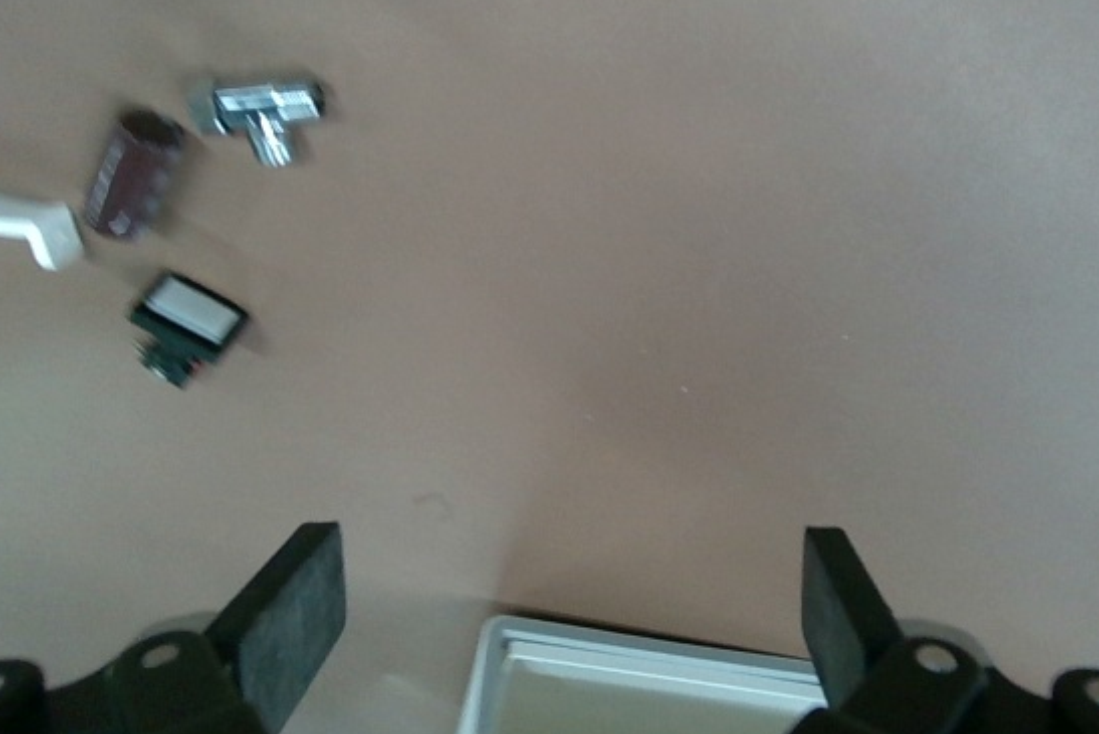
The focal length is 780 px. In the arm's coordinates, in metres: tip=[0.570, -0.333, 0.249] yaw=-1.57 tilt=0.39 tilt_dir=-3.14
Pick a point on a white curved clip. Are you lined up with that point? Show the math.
White curved clip: pixel (45, 224)
Going straight down, the gripper lands at: (596, 167)
Gap right in the picture ≈ -0.278 m
Gap up in the picture ≈ -0.019 m
Picture right, in the arm's axes = (cos(yaw), sin(yaw)) = (cos(-1.57), sin(-1.57)) = (0.001, -1.000)
Picture up, in the arm's axes = (-sin(yaw), cos(yaw)) = (1.000, 0.001)
Move = gap right × picture right + gap up × picture up = -0.278 × (0.001, -1.000) + (-0.019) × (1.000, 0.001) = (-0.019, 0.278) m
Goal = tip + move = (0.570, -0.333) + (-0.019, 0.278) = (0.551, -0.055) m
Length of the move = √((-0.019)² + 0.278²) = 0.279 m
Lined up (within 0.02 m)? 0.279 ≥ 0.02, so no
